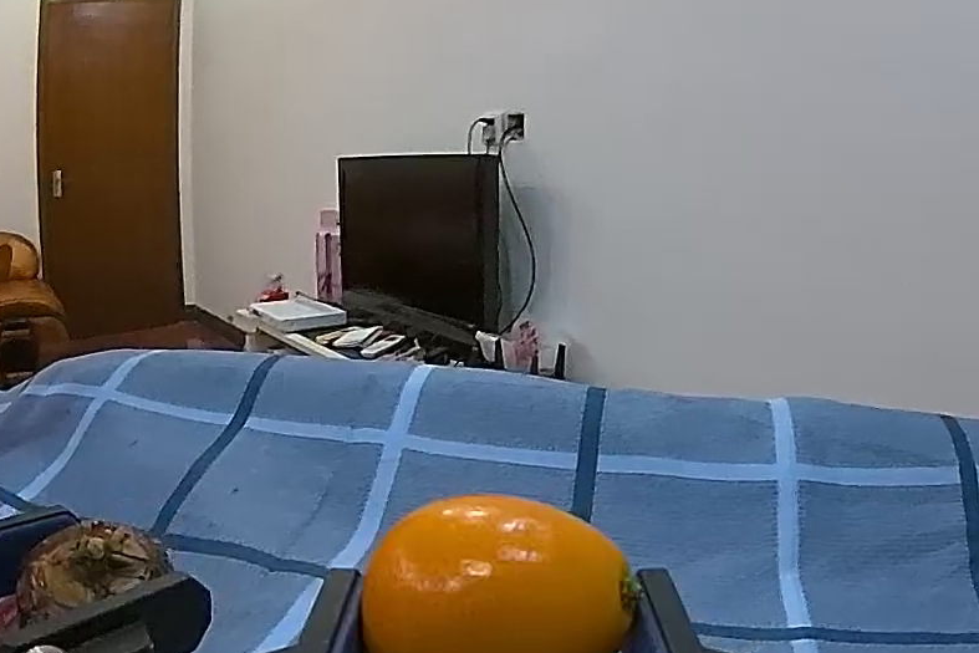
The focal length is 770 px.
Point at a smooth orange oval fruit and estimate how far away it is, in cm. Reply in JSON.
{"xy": [493, 605], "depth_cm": 9.9}
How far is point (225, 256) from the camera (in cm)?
379.7
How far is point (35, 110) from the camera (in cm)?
356.5
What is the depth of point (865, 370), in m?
1.262
